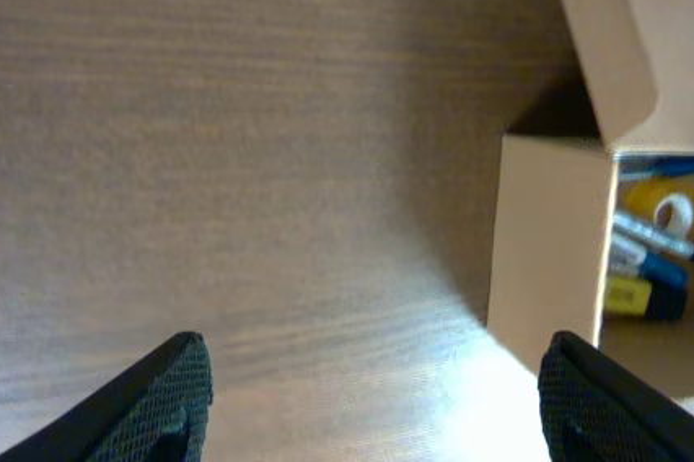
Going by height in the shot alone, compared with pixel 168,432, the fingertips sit higher.
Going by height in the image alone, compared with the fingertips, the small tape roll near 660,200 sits higher.
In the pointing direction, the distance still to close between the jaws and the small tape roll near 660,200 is 257 millimeters.
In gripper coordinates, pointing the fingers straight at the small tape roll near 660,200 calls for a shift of 197 millimeters right and 112 millimeters down.
